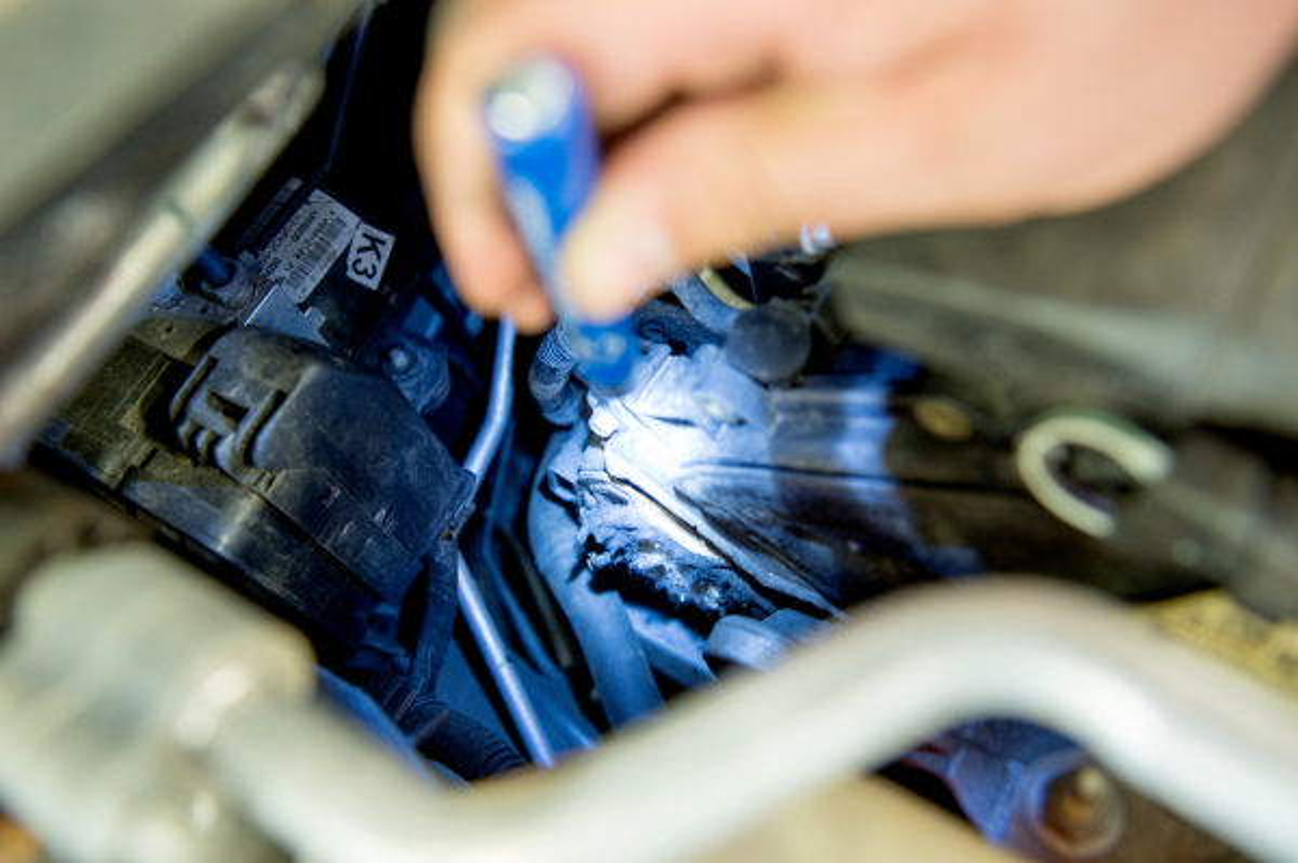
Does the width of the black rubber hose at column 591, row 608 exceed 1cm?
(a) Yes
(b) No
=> (a) Yes
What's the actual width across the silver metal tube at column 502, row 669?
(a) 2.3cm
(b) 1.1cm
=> (b) 1.1cm
